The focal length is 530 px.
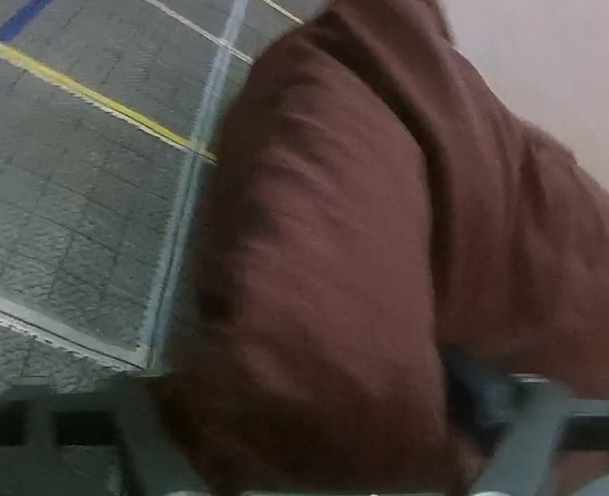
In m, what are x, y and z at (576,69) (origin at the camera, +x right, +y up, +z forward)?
(0.307, 0.202, 0.511)

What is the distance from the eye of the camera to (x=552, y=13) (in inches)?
18.62

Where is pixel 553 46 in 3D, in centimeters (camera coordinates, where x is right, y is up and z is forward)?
(27.0, 22.0, 49.6)

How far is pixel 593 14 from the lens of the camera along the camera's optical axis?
467 millimetres

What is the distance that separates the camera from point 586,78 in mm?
516

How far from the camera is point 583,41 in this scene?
19.21 inches

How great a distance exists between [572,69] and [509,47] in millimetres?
84

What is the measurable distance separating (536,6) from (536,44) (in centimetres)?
4.4

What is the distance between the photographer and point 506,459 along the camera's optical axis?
7.1cm

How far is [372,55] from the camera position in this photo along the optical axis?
0.478 ft

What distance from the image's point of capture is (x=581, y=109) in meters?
0.540

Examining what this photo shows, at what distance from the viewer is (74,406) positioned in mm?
86
